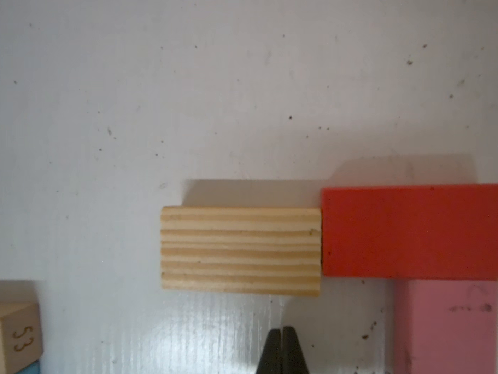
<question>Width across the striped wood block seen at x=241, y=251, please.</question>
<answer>1.2 inches</answer>
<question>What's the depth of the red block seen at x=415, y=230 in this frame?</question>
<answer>3.4 inches</answer>
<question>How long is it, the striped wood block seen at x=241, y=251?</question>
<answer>2.5 inches</answer>
